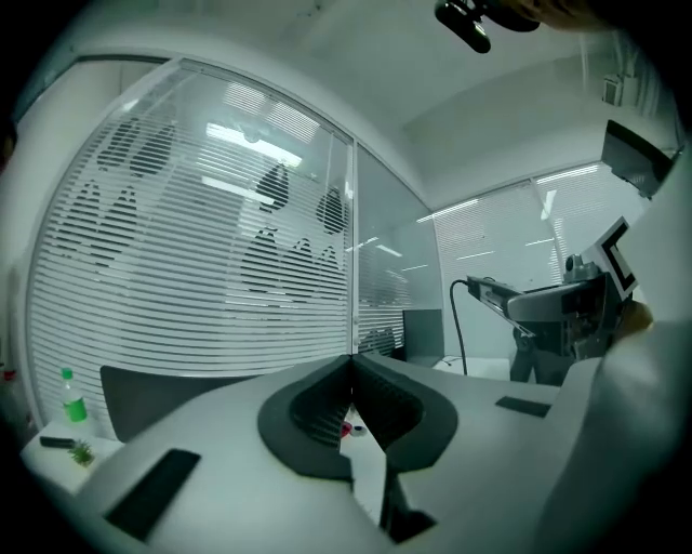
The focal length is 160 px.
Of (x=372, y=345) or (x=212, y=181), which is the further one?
(x=372, y=345)

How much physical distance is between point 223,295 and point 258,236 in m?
0.235

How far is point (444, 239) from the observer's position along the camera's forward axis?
4.959 ft

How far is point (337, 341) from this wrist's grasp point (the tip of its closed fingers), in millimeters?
592

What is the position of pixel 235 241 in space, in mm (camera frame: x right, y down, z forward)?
(-370, -115, 468)

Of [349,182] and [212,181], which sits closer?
[212,181]

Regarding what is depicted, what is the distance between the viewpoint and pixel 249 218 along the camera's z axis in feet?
1.662

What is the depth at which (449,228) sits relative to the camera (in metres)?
1.482

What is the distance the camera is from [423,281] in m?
1.238

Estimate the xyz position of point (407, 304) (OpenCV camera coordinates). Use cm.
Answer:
(39.6, 18.7, 104.1)

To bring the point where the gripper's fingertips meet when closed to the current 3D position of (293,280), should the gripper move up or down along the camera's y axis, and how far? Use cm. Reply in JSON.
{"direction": "up", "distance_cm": 3.8}

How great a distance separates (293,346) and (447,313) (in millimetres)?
1458

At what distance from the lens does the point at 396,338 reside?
923mm

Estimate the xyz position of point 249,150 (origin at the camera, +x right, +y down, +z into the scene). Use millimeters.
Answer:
(-400, -512, 505)

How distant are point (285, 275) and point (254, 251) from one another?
0.454ft

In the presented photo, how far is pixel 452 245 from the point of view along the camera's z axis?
1.451m

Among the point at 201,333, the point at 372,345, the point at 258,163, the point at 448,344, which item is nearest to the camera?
the point at 201,333

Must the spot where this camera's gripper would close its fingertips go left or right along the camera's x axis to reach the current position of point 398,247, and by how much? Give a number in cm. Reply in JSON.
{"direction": "right", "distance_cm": 33.5}

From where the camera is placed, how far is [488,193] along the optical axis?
1186mm

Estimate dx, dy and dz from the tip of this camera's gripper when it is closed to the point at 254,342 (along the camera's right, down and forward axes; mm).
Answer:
(-302, 155, 344)

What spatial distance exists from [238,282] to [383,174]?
3.919 feet

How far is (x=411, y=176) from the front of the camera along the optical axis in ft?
4.788

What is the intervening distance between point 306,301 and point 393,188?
1083 millimetres

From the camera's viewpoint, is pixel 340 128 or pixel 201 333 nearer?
pixel 201 333

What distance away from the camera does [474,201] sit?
4.252ft

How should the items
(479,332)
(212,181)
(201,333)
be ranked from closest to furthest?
(201,333)
(212,181)
(479,332)

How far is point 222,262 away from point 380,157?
1262mm
